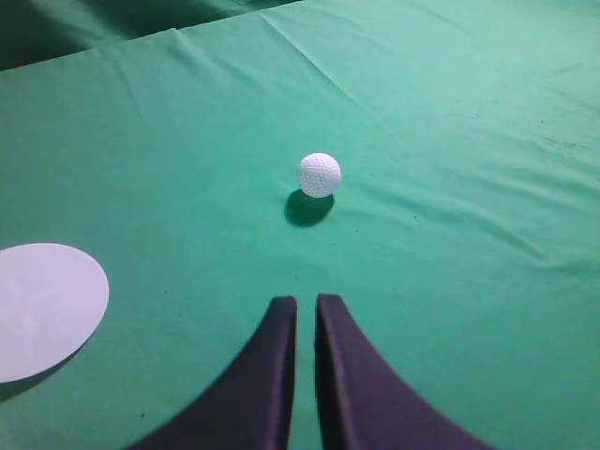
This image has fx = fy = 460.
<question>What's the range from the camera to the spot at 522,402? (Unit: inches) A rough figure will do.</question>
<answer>11 in.</answer>
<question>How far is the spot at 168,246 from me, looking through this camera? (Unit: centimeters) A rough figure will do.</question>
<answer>39 cm.</answer>
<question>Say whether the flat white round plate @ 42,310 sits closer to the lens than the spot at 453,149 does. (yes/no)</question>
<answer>Yes.</answer>
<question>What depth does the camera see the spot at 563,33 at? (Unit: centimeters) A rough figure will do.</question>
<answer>63 cm.</answer>
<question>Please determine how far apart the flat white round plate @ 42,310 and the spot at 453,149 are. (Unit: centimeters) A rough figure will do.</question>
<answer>38 cm.</answer>
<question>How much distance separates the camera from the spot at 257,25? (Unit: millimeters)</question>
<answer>680 mm.</answer>
